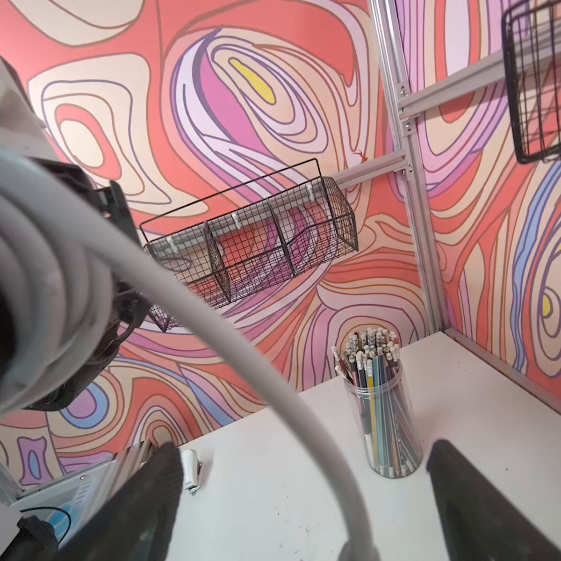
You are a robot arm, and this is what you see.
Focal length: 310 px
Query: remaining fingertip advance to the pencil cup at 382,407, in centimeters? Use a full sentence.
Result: The axial distance from the jaws to the pencil cup at 382,407 is 24.0 cm.
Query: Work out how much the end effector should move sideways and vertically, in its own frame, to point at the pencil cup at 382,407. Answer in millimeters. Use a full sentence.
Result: The in-plane displacement from the gripper axis to the pencil cup at 382,407 amounts to 102 mm to the right and 239 mm down.
